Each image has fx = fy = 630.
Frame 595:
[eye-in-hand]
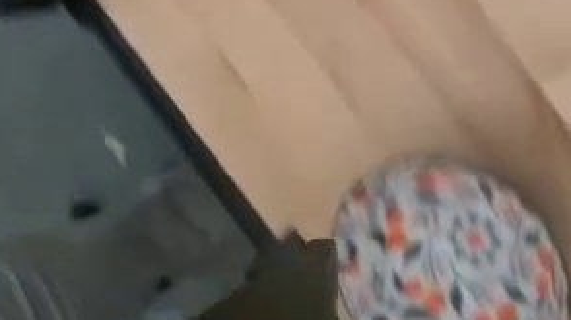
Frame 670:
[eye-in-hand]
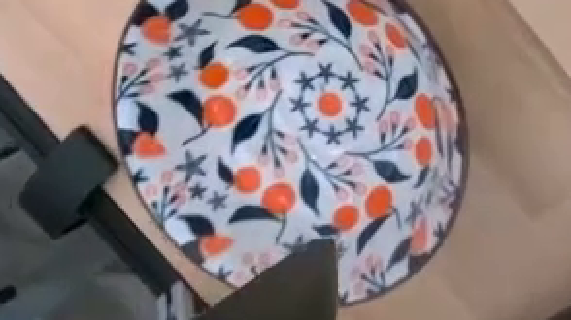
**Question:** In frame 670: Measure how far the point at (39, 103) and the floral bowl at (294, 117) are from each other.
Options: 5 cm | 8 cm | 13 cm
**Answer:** 13 cm

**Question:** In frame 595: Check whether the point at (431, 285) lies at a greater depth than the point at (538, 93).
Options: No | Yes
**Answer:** Yes

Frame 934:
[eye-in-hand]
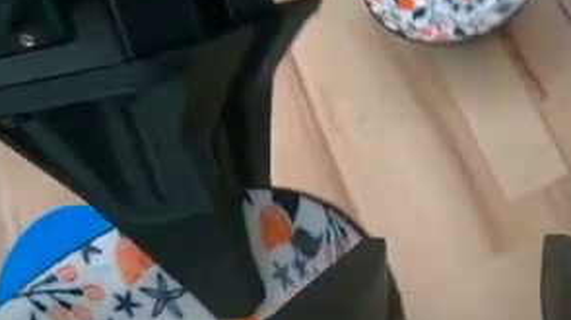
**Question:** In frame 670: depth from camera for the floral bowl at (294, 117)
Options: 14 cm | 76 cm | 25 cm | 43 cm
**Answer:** 25 cm

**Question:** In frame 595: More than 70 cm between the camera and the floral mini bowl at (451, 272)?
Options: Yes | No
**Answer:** No

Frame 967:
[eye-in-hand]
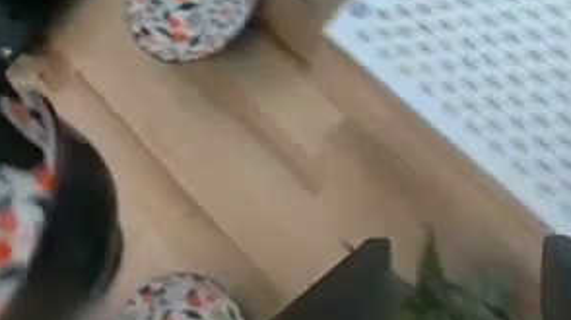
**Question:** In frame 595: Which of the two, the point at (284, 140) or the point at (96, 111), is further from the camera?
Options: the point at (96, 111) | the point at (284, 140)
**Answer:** the point at (96, 111)

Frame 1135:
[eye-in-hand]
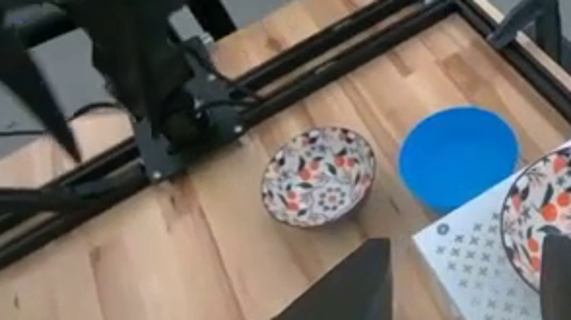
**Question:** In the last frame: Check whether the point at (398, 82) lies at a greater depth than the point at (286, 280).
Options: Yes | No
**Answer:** Yes

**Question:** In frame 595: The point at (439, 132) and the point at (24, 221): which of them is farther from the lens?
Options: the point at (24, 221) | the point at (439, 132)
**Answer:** the point at (24, 221)

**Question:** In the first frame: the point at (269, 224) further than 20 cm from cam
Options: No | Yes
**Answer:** Yes

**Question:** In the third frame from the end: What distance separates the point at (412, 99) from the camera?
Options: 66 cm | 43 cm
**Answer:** 43 cm

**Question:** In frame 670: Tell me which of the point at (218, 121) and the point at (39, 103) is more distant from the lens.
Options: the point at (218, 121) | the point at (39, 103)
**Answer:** the point at (39, 103)

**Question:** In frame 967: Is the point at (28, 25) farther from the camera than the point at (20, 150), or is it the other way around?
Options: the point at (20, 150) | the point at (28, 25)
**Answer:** the point at (28, 25)

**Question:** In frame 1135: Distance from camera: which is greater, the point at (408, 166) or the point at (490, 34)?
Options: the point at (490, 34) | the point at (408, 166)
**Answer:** the point at (490, 34)

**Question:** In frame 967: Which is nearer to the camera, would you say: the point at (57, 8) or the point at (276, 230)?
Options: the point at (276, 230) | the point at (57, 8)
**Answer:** the point at (276, 230)

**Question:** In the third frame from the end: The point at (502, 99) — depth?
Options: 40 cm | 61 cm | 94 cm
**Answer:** 40 cm

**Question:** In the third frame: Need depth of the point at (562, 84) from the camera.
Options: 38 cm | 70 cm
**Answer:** 38 cm

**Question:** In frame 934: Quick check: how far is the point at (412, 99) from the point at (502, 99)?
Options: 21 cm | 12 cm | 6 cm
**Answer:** 6 cm

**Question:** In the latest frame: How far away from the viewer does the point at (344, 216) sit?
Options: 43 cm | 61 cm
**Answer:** 61 cm

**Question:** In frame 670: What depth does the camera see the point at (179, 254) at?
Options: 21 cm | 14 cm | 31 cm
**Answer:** 31 cm

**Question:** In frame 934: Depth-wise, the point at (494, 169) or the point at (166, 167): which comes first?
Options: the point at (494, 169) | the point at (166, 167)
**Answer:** the point at (166, 167)

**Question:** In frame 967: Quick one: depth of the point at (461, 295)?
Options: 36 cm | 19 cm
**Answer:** 36 cm

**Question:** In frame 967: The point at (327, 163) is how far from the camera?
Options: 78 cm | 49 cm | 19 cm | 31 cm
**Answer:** 49 cm

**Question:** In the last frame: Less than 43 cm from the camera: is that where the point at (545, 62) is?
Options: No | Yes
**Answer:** No

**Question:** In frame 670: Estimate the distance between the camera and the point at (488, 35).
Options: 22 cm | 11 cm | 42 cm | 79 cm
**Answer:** 22 cm

